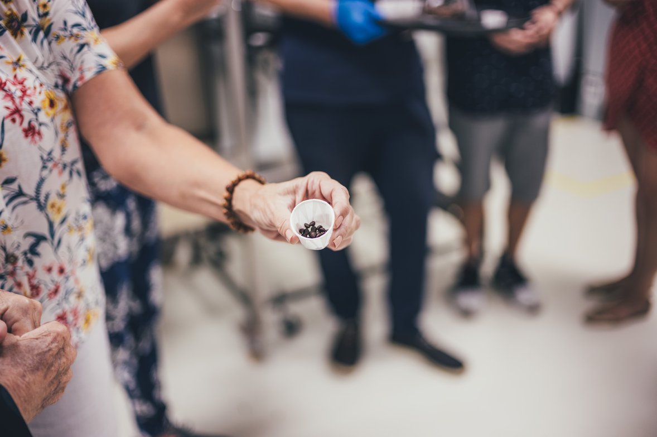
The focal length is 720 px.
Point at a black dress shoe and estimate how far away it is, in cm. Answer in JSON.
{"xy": [429, 352], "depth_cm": 278.5}
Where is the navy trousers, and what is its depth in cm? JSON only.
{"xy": [395, 180], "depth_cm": 259.8}
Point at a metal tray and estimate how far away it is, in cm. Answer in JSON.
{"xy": [450, 25], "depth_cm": 241.3}
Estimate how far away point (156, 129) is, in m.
1.738
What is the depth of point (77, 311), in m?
1.651
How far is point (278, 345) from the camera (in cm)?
297.1
